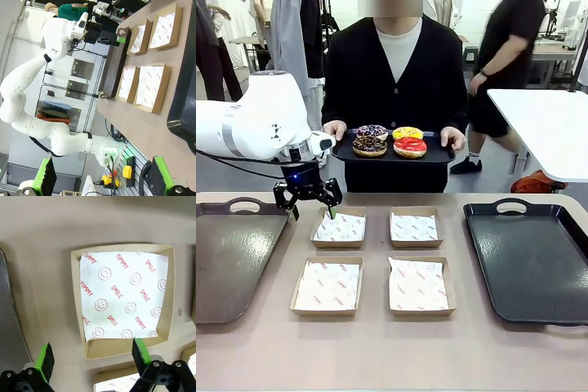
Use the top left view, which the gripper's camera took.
**Question:** Check: point (x=63, y=97) nearer than 200 cm to camera?
A. No B. Yes
**Answer:** A. No

**Question:** Point (x=137, y=166) — depth?
A. 136 cm B. 78 cm
**Answer:** B. 78 cm

**Question:** Looking at this photo, what's the depth of point (x=59, y=161)?
A. 113 cm B. 277 cm C. 434 cm D. 177 cm
**Answer:** C. 434 cm

